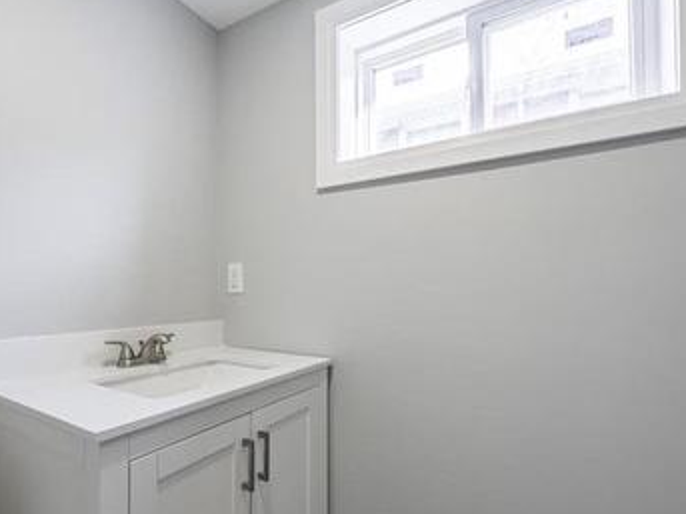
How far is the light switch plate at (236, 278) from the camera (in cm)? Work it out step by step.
Edge pixels: (235, 262), (235, 294)
Real size ≈ 12.9 cm
Size in pixels = 294 − 262 = 32 px
Focal length ≈ 390 px
Depth = focal length × real size ÷ size in pixels = 390 × 12.9 ÷ 32 = 157.2 cm
